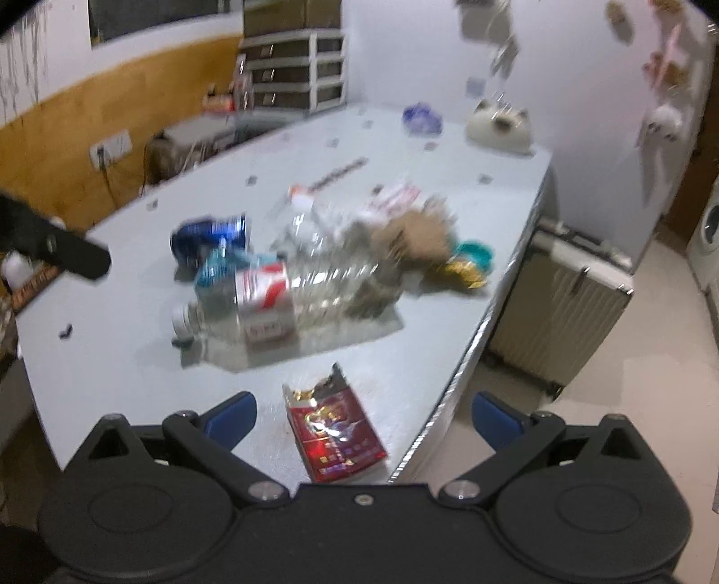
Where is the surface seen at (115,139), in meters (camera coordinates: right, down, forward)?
(-0.907, -0.625, 0.828)

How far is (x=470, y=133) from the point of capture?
29.39 inches

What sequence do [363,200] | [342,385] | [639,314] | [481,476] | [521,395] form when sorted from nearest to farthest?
[481,476]
[342,385]
[363,200]
[521,395]
[639,314]

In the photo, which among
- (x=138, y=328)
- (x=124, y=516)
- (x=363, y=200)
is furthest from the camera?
(x=363, y=200)

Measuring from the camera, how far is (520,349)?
3.466 feet

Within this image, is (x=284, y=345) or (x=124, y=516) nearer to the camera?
(x=124, y=516)

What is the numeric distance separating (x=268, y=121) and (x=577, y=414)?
150.2 cm

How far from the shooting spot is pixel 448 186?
1.871 feet

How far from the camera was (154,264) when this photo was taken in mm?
417

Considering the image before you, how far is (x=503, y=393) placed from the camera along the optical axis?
3.615ft

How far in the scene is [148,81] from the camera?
81.5 cm

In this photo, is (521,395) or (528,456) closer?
(528,456)

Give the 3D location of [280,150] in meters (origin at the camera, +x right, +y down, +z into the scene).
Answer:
(-0.203, -0.380, 0.706)

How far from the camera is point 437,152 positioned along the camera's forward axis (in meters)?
0.696

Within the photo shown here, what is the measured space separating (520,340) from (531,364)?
11.3 cm

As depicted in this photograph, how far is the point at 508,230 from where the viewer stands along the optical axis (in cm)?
47.4

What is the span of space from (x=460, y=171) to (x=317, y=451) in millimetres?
604

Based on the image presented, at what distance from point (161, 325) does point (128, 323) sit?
55 mm

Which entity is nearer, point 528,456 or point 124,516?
point 124,516

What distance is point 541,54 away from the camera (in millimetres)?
621

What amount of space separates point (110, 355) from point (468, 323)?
410 mm

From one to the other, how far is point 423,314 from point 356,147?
0.531 meters

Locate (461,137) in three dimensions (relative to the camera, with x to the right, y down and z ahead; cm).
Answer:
(25.6, -47.2, 79.3)
